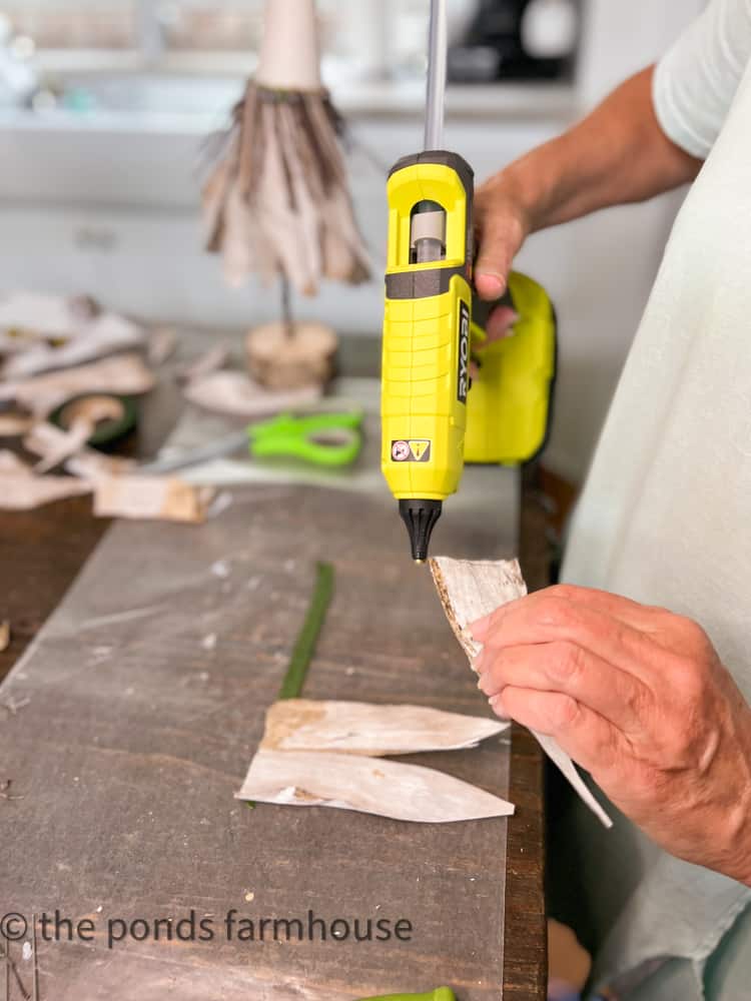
### The corn husk piece at (365, 787) is how far from the camera?
63.4 cm

### What's the actual width across the corn husk piece at (365, 787)?
2.5 cm

### Would a 4 cm slot accommodate the yellow glue gun at (448, 348) widthwise? Answer yes or no.
no

